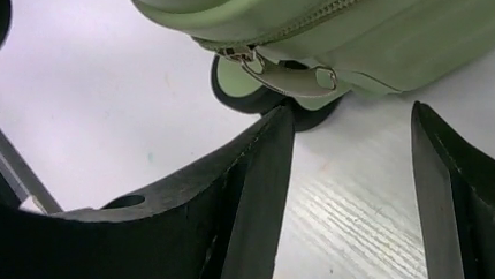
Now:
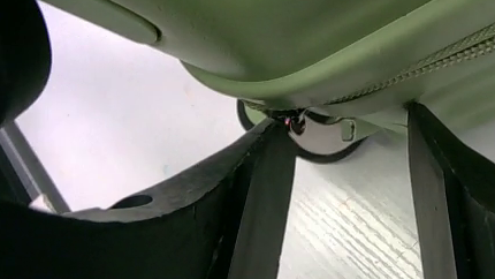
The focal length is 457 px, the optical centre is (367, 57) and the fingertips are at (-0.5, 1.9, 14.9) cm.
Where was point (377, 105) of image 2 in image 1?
[333, 40]
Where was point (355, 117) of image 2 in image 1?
[314, 62]
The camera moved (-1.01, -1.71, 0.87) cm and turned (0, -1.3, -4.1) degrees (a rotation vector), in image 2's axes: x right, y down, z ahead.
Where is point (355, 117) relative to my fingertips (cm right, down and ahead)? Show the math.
Same point in image 1: (314, 62)
Lens distortion: small
With the camera's turn undone = (314, 62) rotated by (0, 1.3, 4.1) degrees = (324, 59)
Parallax in y = 59 − 117 = -58 px
Pixels from centre = 59 − 57 = 2 px
Depth = (focal length × move down − pixels from centre × move ahead) ÷ parallax = (457 × (-1.71) − 2 × 0.87) ÷ (-58) = (-781.47 − 1.74) ÷ (-58) = -783.21 ÷ (-58) = 13.5 cm
Right of the camera = (x − centre x) × depth ÷ focal length = (355 − 367) × 13.5 ÷ 457 = -0.4 cm
Down from the camera = (y − centre y) × depth ÷ focal length = (117 − 57) × 13.5 ÷ 457 = 1.8 cm
Offset = (right, down, depth) − fingertips = (-0.4, 1.8, 13.5) − (-0.5, 1.9, 14.9) = (0.1, -0.1, -1.4) cm
If I closed now, would that point be between the fingertips? maybe
